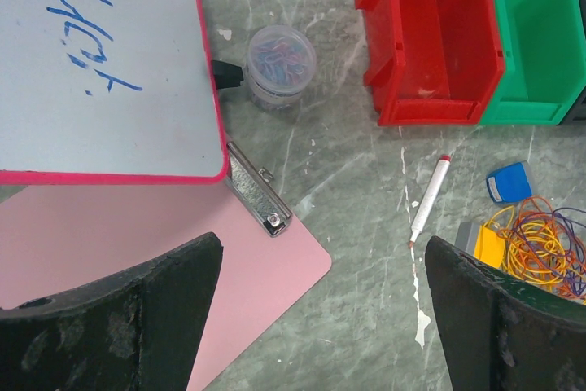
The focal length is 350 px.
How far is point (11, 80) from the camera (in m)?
0.161
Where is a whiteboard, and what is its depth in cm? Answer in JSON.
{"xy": [105, 109], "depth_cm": 20.3}
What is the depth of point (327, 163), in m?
0.360
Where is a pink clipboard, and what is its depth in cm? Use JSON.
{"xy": [59, 224], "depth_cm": 28.2}
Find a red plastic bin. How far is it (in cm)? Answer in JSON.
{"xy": [436, 68], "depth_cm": 41.6}
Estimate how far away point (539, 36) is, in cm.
43.3
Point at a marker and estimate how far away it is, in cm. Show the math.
Location: (443, 163)
Edge pixels: (409, 246), (446, 155)
Apparent span = √((446 - 409)² + (246 - 155)²) = 98 px
Actual span ≈ 11.1 cm
Depth = focal length · actual span / apparent span = 350 · 11.1 / 98 = 39.6 cm
